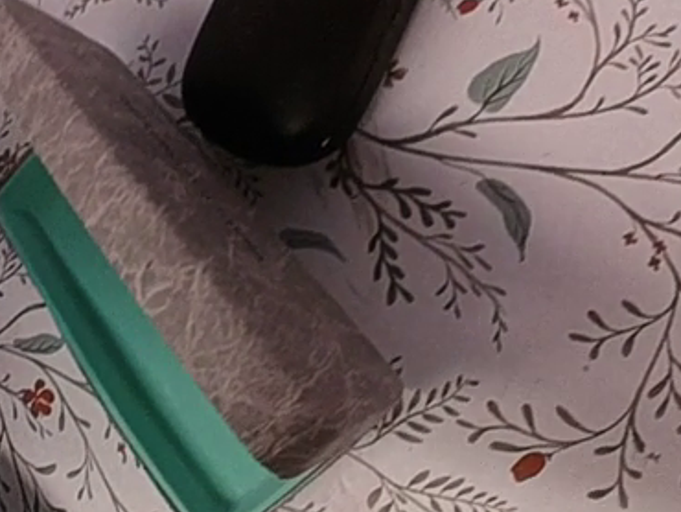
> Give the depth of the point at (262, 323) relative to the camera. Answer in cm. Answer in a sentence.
The estimated depth of the point at (262, 323) from the camera is 11.9 cm.
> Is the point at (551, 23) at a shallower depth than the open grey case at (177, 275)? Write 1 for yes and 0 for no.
0
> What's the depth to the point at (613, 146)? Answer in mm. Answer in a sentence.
In this image, the depth of the point at (613, 146) is roughly 185 mm.
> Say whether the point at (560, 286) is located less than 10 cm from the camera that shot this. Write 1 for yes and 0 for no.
0
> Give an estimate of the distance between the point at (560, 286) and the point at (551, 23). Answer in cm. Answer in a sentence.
In the real scene, the point at (560, 286) and the point at (551, 23) are separated by 8.9 cm, point to point.
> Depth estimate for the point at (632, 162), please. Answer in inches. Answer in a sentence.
The z-distance from the camera to the point at (632, 162) is 7.2 in.
